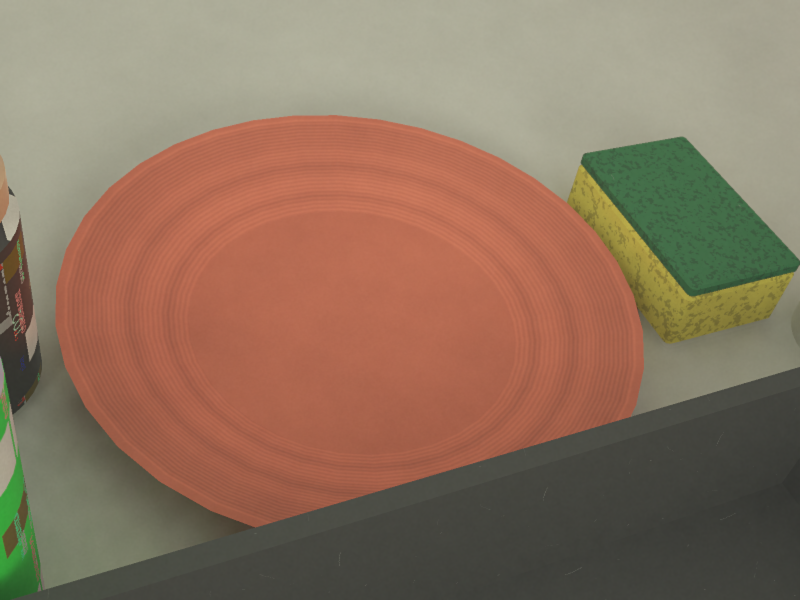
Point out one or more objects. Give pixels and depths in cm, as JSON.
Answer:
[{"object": "plate", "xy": [338, 313], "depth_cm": 45.0}]

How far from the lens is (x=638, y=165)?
0.498m

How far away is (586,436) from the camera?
331mm

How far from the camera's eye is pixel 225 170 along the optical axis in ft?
1.598

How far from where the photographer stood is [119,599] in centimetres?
27.4

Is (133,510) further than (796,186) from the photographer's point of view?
No

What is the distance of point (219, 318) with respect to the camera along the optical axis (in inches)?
17.23

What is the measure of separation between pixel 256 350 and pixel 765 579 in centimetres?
21.4

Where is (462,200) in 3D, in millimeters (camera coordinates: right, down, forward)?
(30, -47, 502)

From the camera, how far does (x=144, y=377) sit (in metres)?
0.400

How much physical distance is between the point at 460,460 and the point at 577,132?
0.801ft

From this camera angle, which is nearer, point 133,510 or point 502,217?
point 133,510

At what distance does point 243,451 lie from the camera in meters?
0.386

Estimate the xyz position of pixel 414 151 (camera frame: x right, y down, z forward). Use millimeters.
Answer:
(7, -72, 514)

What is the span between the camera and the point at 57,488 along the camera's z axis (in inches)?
14.79

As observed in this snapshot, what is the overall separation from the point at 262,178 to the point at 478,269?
0.110 meters

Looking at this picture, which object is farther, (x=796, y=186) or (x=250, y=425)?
(x=796, y=186)

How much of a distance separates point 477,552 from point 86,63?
1.147ft
